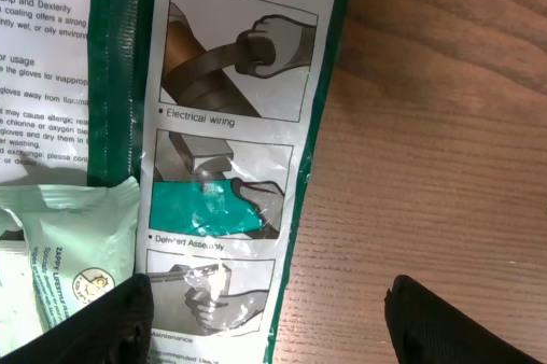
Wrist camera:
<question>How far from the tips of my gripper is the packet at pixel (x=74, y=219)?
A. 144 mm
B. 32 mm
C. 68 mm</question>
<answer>C</answer>
